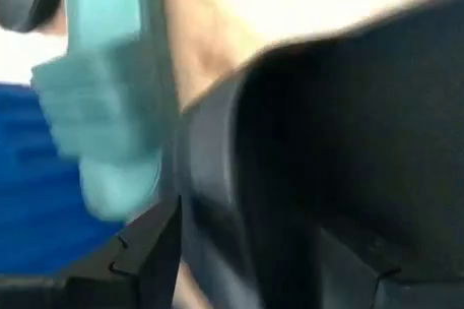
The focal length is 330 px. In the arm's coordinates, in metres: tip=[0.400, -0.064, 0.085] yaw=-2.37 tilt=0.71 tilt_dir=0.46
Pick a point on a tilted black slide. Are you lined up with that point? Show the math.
Tilted black slide: at (370, 120)
Spot straight below the gripper: (239, 210)
Gap right in the image ~ 0.019 m
Gap up in the image ~ 0.026 m
Image right, in the arm's axes = (cos(yaw), sin(yaw)) = (cos(-2.37), sin(-2.37)) = (-0.717, -0.697)
Image up, in the arm's axes = (-sin(yaw), cos(yaw)) = (0.697, -0.717)
Move = gap right * image right + gap up * image up = 0.019 * (-0.717, -0.697) + 0.026 * (0.697, -0.717) = (0.004, -0.032) m
Target = tip + move = (0.400, -0.064) + (0.004, -0.032) = (0.404, -0.096) m
Distance to move = sqrt(0.004**2 + (-0.032)**2) = 0.032 m
Lined up (within 0.02 m)? 0.032 >= 0.02, so no
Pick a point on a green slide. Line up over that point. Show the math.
Green slide: at (108, 120)
Spot straight below the gripper: (239, 210)
Gap right in the image ~ -0.130 m
Gap up in the image ~ 0.024 m
Image right, in the arm's axes = (cos(yaw), sin(yaw)) = (cos(-2.37), sin(-2.37)) = (-0.717, -0.697)
Image up, in the arm's axes = (-sin(yaw), cos(yaw)) = (0.697, -0.717)
Move = gap right * image right + gap up * image up = -0.130 * (-0.717, -0.697) + 0.024 * (0.697, -0.717) = (0.110, 0.073) m
Target = tip + move = (0.400, -0.064) + (0.110, 0.073) = (0.510, 0.009) m
Distance to move = sqrt(0.110**2 + 0.073**2) = 0.132 m
Already lined up (within 0.02 m)? 0.132 >= 0.02, so no
